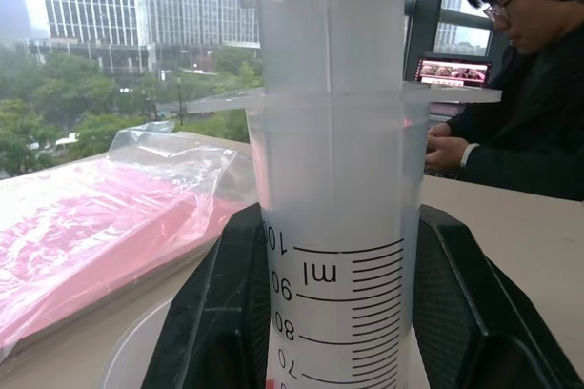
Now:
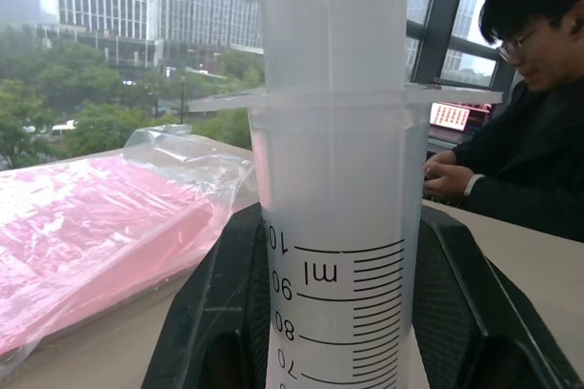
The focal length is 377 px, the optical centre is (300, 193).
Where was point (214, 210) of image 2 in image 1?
[198, 201]
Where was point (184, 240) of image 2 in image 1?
[167, 233]
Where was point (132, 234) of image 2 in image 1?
[116, 232]
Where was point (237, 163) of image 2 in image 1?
[219, 153]
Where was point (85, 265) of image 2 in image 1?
[66, 266]
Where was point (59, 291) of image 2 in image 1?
[38, 292]
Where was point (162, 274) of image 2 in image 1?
[144, 268]
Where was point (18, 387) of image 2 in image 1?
[2, 385]
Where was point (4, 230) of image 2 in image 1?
out of view
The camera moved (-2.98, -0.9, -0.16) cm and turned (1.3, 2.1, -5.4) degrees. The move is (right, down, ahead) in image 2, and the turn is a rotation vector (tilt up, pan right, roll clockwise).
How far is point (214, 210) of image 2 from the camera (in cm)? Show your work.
Match in image 1: (198, 201)
Lens distortion: small
Corrected for the turn = (198, 201) rotated by (-1.3, -2.1, 5.4) degrees = (182, 199)
Shift in x = 182 - 214 = -32 px
Pixels from centre = 182 - 300 = -118 px
Depth = (focal length * move right - pixels from centre * move ahead) / shift = (377 * (-2.98) - (-118) * (-0.16)) / (-32) = (-1123.46 - 18.88) / (-32) = -1142.34 / (-32) = 35.7 cm
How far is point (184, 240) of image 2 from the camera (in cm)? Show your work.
Match in image 1: (167, 233)
Lens distortion: small
Corrected for the turn = (167, 233) rotated by (-1.3, -2.1, 5.4) degrees = (147, 229)
Shift in x = 147 - 184 = -37 px
Pixels from centre = 147 - 300 = -153 px
Depth = (focal length * move right - pixels from centre * move ahead) / shift = (377 * (-2.98) - (-153) * (-0.16)) / (-37) = (-1123.46 - 24.48) / (-37) = -1147.94 / (-37) = 31.0 cm
